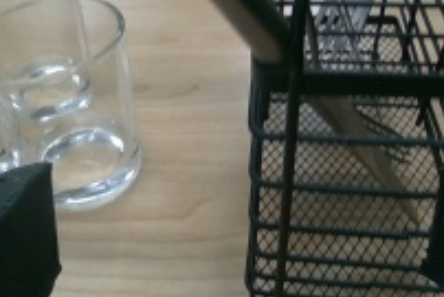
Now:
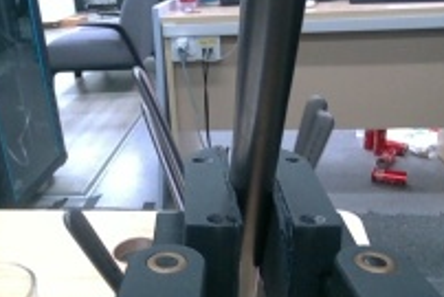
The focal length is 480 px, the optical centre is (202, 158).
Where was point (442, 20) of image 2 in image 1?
out of view
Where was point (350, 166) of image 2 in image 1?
out of view
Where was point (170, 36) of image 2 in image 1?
out of view
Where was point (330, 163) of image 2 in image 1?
out of view
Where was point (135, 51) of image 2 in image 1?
out of view
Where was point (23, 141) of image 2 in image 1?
out of view
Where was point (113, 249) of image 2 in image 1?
out of view
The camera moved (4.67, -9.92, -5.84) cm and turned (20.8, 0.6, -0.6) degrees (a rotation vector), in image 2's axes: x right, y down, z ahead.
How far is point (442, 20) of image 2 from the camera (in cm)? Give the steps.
In image 1: out of view, so can't triangulate
Depth ≈ 150.3 cm
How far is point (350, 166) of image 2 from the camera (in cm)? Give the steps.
In image 1: out of view, so can't triangulate
Depth ≈ 217.5 cm
